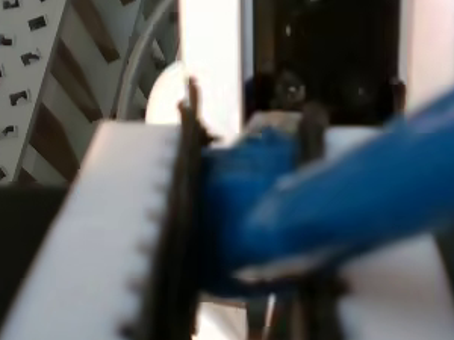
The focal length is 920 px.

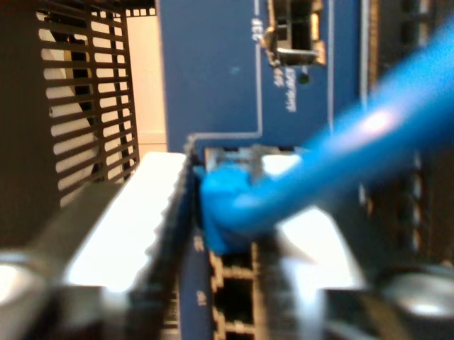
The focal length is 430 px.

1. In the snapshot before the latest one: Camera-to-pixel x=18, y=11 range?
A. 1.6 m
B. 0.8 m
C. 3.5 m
C
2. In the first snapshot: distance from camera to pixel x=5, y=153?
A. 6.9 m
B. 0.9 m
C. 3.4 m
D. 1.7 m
C
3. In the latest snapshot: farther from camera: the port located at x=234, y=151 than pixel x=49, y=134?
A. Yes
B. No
B
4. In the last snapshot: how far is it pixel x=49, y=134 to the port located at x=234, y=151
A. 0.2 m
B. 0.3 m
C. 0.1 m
B
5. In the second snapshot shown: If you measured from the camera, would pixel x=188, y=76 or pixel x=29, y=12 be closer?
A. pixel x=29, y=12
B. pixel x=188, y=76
B
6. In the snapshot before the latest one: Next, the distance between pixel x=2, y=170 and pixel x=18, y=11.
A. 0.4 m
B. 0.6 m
B
